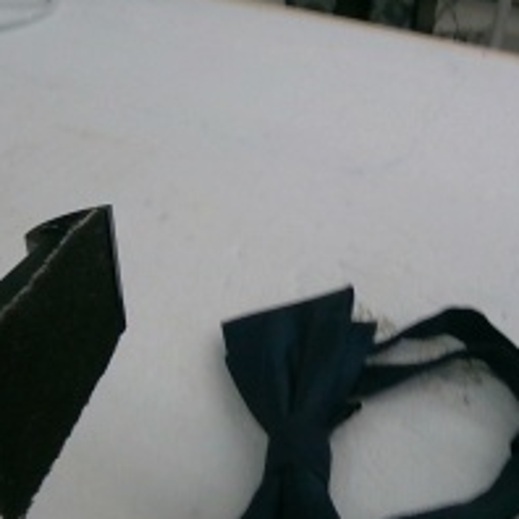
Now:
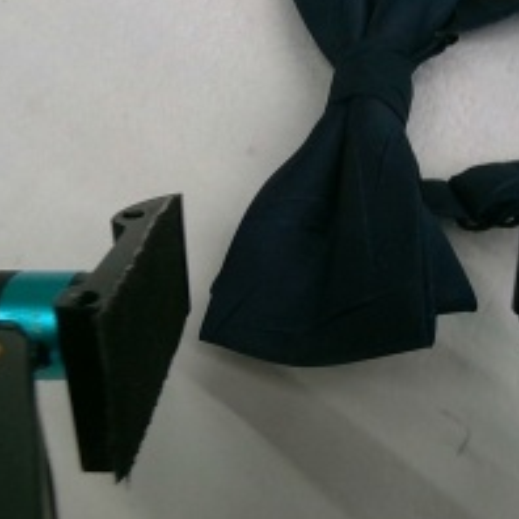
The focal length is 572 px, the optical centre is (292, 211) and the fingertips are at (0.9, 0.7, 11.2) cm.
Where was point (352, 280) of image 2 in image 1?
out of view
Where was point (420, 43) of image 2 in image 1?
[333, 414]
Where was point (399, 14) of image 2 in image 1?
[316, 393]
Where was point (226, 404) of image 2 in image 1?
out of view
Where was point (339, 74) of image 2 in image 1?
[273, 444]
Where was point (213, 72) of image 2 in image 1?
[162, 437]
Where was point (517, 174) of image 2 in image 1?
out of view
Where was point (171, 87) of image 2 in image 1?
[123, 453]
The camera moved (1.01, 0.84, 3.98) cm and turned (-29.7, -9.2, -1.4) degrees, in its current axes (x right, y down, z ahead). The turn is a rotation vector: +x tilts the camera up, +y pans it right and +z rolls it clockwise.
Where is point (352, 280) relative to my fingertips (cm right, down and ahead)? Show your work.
In image 1: out of view, so can't triangulate
Depth ≈ 10.4 cm
Right of the camera = (x − centre x) × depth ÷ focal length = (352 − 292) × 10.4 ÷ 572 = 1.1 cm
Down from the camera = (y − centre y) × depth ÷ focal length = (280 − 211) × 10.4 ÷ 572 = 1.3 cm
Offset = (right, down, depth) − fingertips = (1.1, 1.3, 10.4) − (0.9, 0.7, 11.2) = (0.2, 0.6, -0.8) cm
Is that point where the fingertips would close? yes
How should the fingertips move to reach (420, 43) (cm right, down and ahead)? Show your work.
In image 1: (333, 414)
Lens distortion: small
Without the rotation = (333, 414) rotated by (29.7, 9.2, 1.4) degrees = (424, 111)
Parallax in y = 111 − 43 = 68 px
Pixels from centre = 111 − 211 = -100 px
Depth = (focal length × move down − pixels from centre × move ahead) ÷ parallax = (572 × 0.84 − (-100) × 3.98) ÷ 68 = (480.48 − (-398)) ÷ 68 = 878.48 ÷ 68 = 12.9 cm
Right of the camera = (x − centre x) × depth ÷ focal length = (420 − 292) × 12.9 ÷ 572 = 2.9 cm
Down from the camera = (y − centre y) × depth ÷ focal length = (43 − 211) × 12.9 ÷ 572 = -3.8 cm
Offset = (right, down, depth) − fingertips = (2.9, -3.8, 12.9) − (0.9, 0.7, 11.2) = (2.0, -4.5, 1.7) cm
Is that point where the fingertips would close? no
